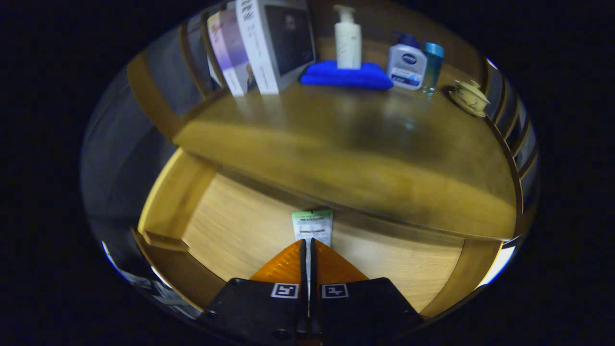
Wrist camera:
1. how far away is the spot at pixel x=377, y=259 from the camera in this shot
Roughly 0.180 m
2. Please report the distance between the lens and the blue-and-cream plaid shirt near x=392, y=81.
Not in view
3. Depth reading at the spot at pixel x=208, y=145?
Roughly 0.152 m
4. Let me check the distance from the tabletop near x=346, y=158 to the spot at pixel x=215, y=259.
Roughly 0.265 m
